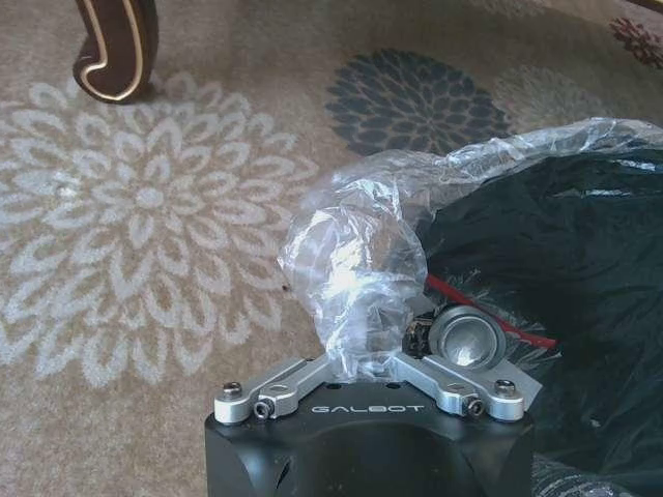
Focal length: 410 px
Give me the depth of point (45, 466).
0.356 m
Find the distance between point (128, 99) and the camera.
0.549 m
How far does point (75, 467) lie from the point of view of this shot?
0.361 m
Which is farther out, point (286, 147) or point (39, 359)?
point (286, 147)
Determine whether point (135, 361) is located at a distance greater than 0.93 m from the camera. Reply YES or NO.
NO
Say the depth of point (254, 110).
0.611 m
From point (128, 99), how far is point (135, 361)?
0.355 m
